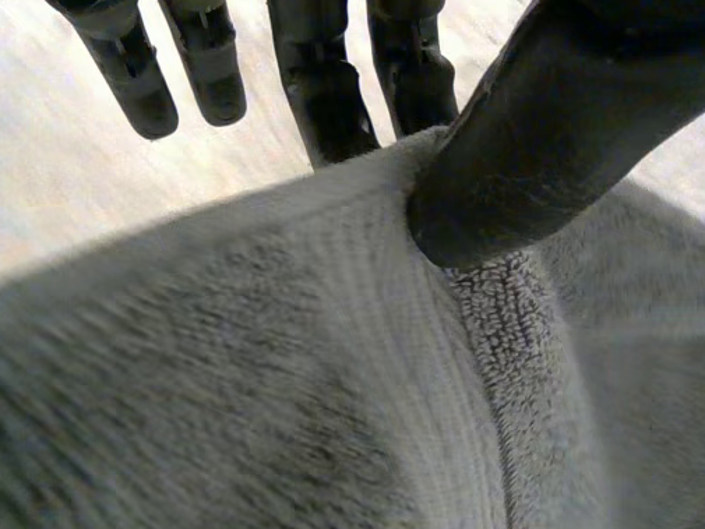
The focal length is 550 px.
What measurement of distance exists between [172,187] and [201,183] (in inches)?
1.26

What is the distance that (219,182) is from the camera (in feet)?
2.100

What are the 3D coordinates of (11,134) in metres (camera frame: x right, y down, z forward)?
(-0.356, -0.136, 0.596)

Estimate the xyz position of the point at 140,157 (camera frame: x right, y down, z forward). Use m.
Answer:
(-0.234, -0.119, 0.623)

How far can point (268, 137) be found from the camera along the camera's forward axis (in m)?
0.672

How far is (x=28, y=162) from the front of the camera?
592 millimetres

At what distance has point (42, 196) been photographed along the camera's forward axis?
586 mm

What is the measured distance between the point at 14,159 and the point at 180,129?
170 mm

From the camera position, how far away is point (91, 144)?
614 mm

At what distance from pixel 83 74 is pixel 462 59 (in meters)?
0.493

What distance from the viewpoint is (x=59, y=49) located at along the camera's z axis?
0.634m

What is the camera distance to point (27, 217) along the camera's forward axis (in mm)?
576

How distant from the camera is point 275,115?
0.684 meters

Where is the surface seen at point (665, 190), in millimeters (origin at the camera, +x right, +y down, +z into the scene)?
(491, -116, 831)

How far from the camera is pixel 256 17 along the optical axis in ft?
2.341

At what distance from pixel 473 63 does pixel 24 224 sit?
0.606 metres
